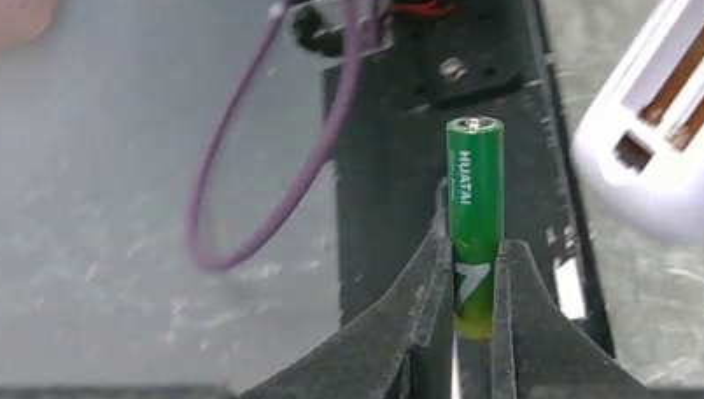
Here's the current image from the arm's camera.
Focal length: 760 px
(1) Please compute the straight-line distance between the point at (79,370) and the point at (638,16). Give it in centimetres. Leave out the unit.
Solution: 35.0
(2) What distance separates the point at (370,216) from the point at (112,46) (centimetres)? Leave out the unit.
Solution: 25.4
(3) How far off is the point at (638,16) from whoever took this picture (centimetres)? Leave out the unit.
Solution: 39.2
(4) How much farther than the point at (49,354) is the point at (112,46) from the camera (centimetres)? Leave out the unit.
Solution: 10.5
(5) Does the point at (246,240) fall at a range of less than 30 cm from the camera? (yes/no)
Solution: No.
